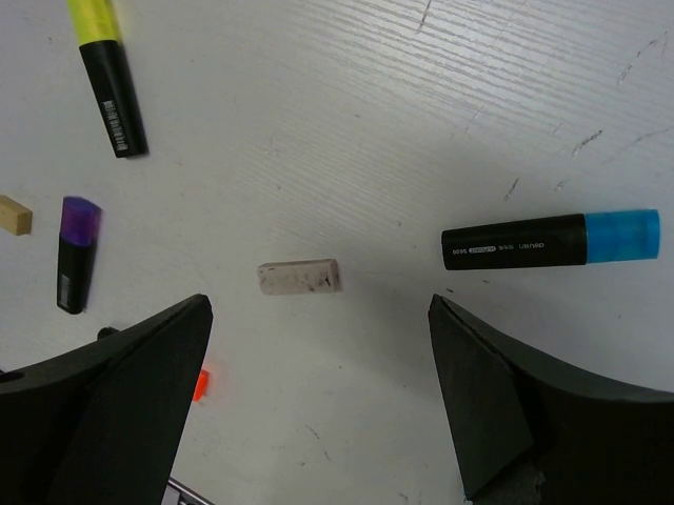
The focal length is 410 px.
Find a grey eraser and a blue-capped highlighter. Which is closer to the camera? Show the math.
Grey eraser: pixel (293, 278), depth ≈ 27.4 cm
Blue-capped highlighter: pixel (576, 239), depth ≈ 21.1 cm
Compare the depths: 21.1 < 27.4
Closer to the camera: blue-capped highlighter
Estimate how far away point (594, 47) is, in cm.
19.6
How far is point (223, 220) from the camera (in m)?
0.289
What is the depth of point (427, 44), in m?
0.217
